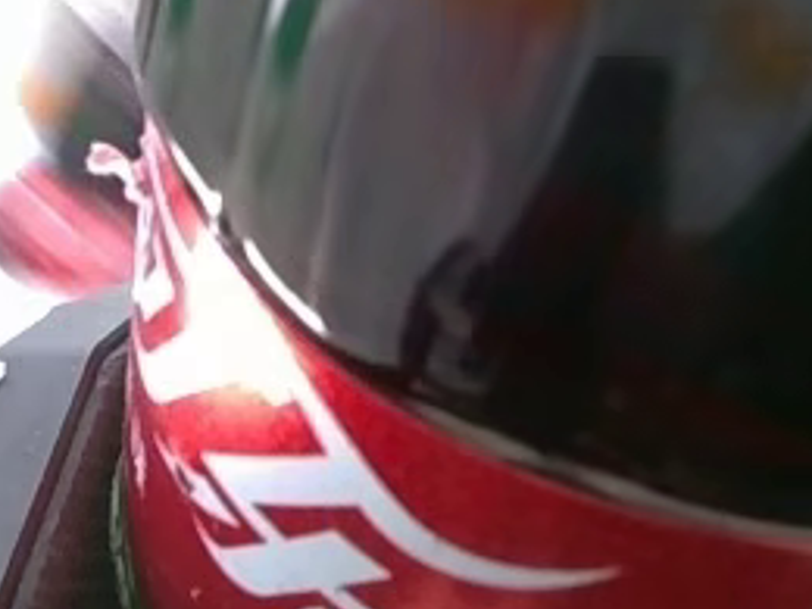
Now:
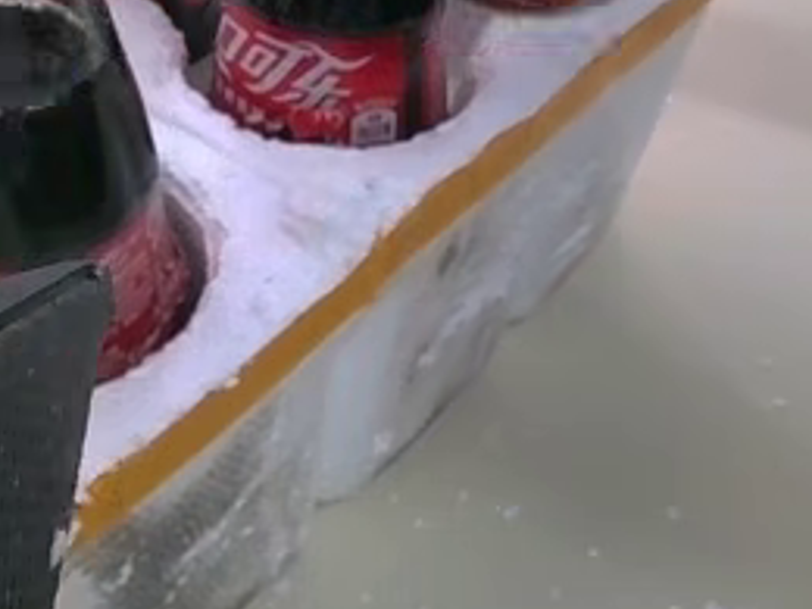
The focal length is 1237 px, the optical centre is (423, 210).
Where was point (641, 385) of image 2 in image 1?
out of view
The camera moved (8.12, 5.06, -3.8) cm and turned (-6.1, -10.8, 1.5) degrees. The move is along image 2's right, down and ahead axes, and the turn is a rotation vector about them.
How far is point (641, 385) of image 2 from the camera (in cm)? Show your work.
Same point in image 1: out of view, so can't triangulate
Estimated depth: about 35.0 cm
